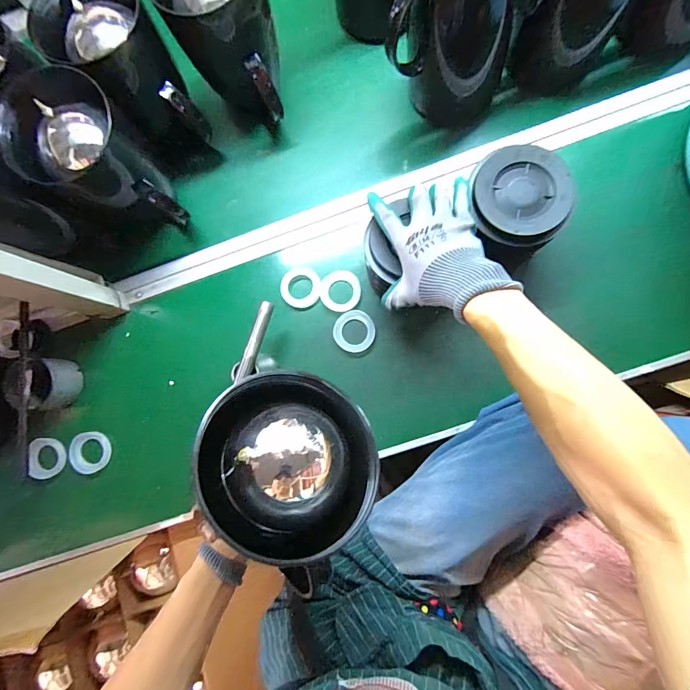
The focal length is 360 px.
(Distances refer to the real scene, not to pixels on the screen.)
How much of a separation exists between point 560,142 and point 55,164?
2.158 ft

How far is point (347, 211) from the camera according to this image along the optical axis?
545mm

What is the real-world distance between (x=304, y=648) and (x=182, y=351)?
426 millimetres

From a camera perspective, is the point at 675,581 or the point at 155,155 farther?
the point at 155,155

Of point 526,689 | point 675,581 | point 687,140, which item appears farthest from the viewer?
point 687,140

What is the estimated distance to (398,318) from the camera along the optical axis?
1.664 feet

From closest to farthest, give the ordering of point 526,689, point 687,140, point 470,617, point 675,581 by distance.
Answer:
point 675,581 < point 526,689 < point 470,617 < point 687,140

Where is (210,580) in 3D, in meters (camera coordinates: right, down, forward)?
(-0.135, 0.238, 0.359)

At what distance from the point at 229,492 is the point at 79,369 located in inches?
17.45

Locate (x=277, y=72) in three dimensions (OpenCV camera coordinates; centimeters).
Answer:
(-9.8, -39.5, 51.6)

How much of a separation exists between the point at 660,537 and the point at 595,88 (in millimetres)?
625

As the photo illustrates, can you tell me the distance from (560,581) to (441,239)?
0.379 m

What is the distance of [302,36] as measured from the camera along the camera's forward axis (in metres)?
0.568

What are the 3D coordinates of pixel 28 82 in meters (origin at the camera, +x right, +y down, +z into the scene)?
(-0.369, -0.305, 0.415)

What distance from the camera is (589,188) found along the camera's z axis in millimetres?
514

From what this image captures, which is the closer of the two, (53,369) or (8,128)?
(8,128)

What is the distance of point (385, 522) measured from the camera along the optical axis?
424 millimetres

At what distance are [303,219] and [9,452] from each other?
545mm

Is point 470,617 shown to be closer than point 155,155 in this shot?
Yes

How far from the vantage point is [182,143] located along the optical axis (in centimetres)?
52.1

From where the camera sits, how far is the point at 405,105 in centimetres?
53.0

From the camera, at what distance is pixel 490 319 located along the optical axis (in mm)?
304

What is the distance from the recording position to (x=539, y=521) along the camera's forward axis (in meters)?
0.369
